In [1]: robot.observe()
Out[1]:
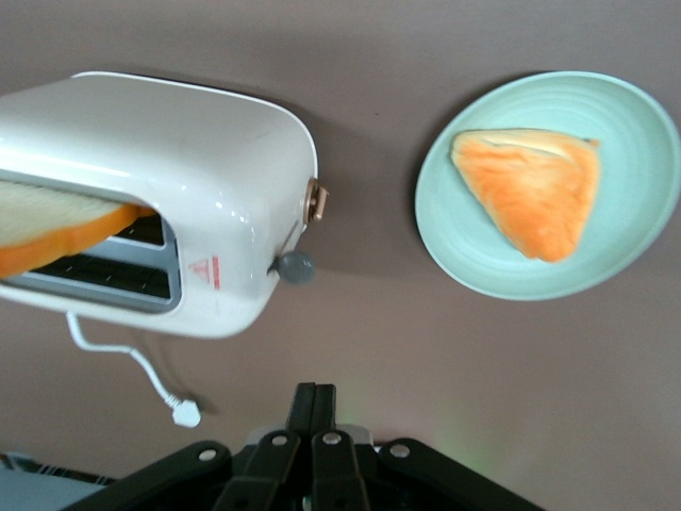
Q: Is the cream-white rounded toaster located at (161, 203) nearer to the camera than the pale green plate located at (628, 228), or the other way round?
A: the cream-white rounded toaster
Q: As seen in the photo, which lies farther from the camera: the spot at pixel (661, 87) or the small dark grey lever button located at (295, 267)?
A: the spot at pixel (661, 87)
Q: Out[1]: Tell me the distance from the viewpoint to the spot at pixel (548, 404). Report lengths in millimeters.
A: around 490 millimeters
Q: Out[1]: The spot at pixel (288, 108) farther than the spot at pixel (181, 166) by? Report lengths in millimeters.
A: around 123 millimeters
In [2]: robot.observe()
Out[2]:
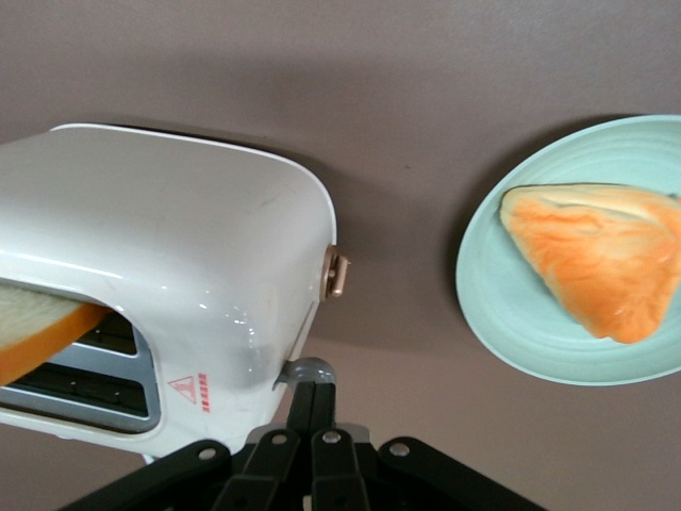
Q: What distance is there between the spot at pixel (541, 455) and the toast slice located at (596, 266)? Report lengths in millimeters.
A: around 239 millimeters
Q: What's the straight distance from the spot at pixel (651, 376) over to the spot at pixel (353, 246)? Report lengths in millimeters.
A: around 239 millimeters
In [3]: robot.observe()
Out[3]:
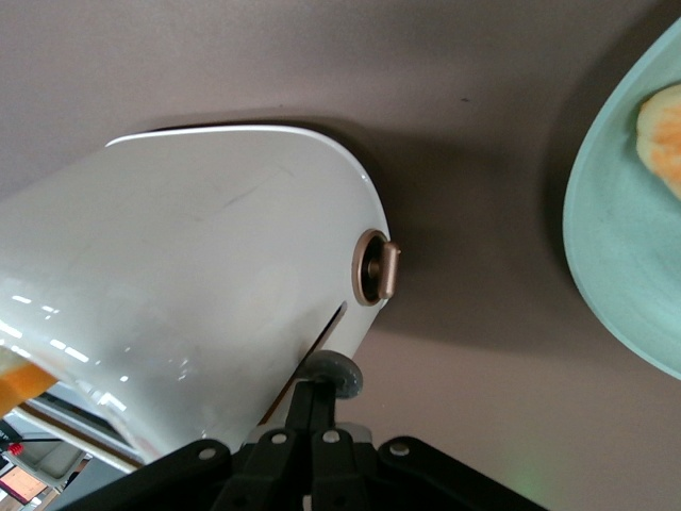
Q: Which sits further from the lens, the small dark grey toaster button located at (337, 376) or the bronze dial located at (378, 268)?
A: the bronze dial
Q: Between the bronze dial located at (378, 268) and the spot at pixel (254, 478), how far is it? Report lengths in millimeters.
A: around 133 millimeters
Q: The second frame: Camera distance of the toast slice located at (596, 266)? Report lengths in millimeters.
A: around 244 millimeters
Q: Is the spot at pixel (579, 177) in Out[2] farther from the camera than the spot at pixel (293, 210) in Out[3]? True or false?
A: true
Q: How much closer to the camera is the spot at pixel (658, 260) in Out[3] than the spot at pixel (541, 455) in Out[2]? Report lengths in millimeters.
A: 207 millimeters
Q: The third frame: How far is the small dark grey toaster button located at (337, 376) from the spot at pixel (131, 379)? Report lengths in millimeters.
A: around 69 millimeters
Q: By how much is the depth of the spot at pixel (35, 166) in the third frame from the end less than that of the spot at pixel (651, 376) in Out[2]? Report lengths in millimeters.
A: 80 millimeters
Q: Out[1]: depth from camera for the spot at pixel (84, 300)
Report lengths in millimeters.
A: around 275 millimeters
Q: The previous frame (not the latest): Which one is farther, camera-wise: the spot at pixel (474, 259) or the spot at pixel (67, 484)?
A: the spot at pixel (67, 484)
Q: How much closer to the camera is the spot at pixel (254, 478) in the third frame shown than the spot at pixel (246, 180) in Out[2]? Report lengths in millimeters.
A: 146 millimeters
